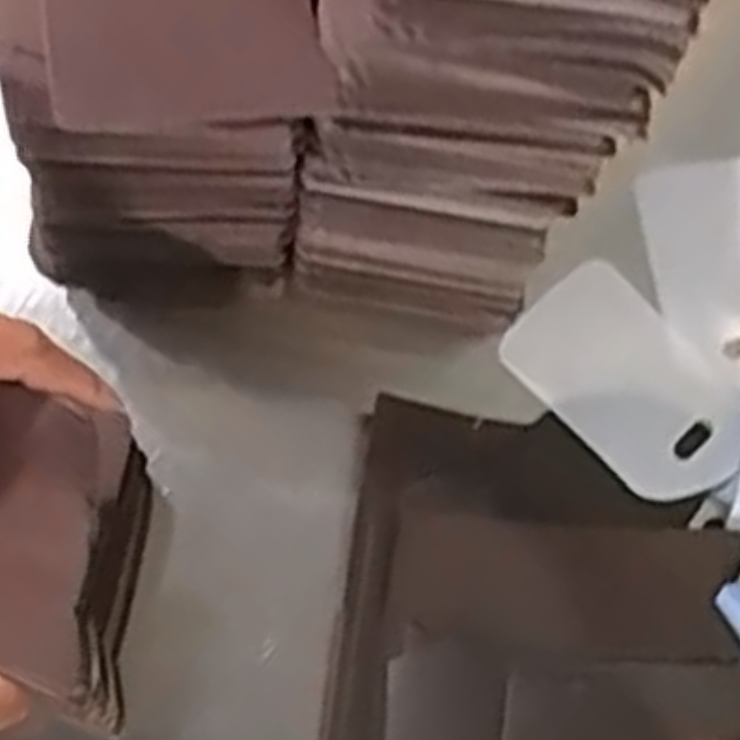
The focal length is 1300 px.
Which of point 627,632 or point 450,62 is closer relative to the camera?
point 450,62

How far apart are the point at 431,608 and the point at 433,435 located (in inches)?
2.97

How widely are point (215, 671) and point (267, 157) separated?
0.706 ft

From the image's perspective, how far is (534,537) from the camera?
568 mm

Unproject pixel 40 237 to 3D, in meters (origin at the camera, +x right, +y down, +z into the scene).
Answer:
(-0.138, -0.055, 0.537)

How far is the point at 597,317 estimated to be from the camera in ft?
2.034

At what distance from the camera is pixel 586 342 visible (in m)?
0.615

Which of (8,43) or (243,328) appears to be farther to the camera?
(243,328)

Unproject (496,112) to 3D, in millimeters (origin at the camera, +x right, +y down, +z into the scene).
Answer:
(41, -85, 445)

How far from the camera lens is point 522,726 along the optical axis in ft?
1.800

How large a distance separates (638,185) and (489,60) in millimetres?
240

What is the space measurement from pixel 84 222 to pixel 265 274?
0.092 meters

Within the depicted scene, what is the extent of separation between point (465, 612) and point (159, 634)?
13.1 cm

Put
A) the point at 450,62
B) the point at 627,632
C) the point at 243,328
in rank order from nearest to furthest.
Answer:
the point at 450,62 → the point at 627,632 → the point at 243,328

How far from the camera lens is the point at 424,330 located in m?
0.648

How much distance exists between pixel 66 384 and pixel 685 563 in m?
0.293

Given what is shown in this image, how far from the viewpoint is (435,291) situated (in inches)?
23.09

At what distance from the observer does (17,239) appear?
0.629 meters

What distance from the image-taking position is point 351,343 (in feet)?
2.174

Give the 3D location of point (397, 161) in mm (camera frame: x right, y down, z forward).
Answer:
(9, -75, 479)

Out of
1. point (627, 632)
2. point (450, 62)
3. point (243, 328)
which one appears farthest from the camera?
point (243, 328)

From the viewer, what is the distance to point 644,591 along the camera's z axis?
0.573 m
